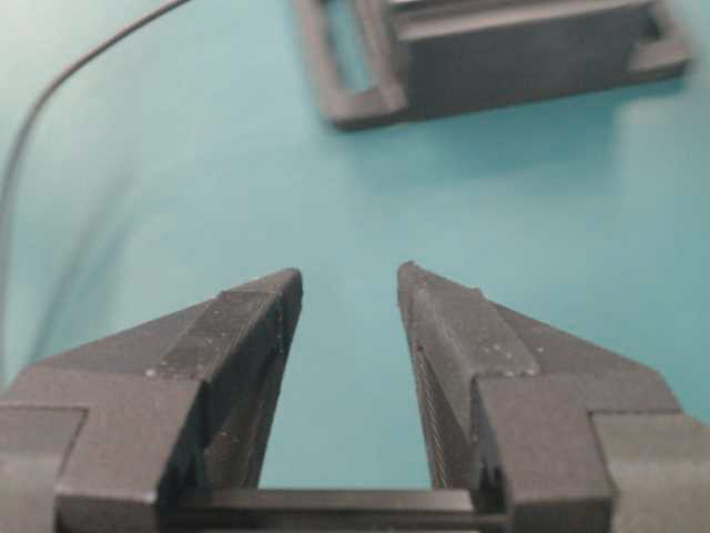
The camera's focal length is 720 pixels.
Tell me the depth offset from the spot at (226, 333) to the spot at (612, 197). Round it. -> Around 16 cm
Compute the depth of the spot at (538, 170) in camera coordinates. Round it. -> Around 28 cm
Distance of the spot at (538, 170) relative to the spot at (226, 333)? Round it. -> Around 21 cm
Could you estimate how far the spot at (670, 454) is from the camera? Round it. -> Around 7 cm
